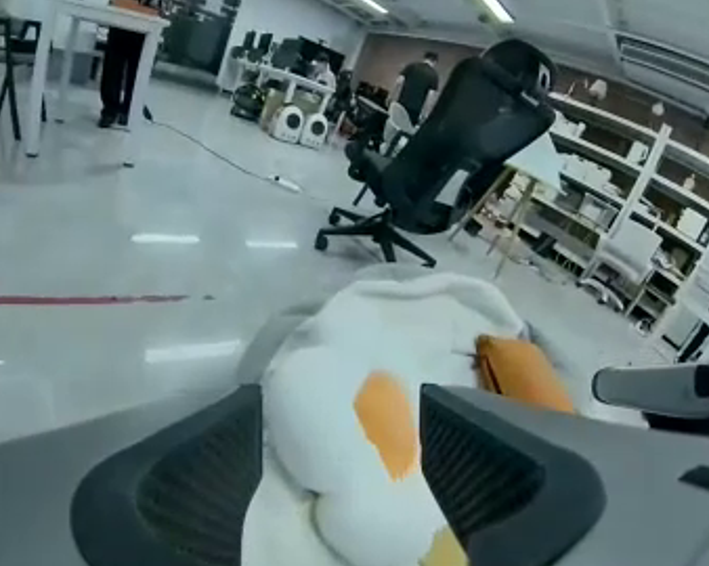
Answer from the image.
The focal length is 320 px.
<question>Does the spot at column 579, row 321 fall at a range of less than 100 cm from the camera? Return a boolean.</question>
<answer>False</answer>
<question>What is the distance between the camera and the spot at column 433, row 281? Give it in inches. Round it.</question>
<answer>26 in.</answer>
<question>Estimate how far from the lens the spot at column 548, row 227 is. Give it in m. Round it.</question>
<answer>3.48 m.</answer>
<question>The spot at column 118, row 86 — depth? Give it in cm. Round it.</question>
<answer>157 cm.</answer>
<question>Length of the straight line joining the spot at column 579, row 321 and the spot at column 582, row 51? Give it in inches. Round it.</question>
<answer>152 in.</answer>
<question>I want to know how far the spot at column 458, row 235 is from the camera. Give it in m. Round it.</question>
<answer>2.58 m.</answer>
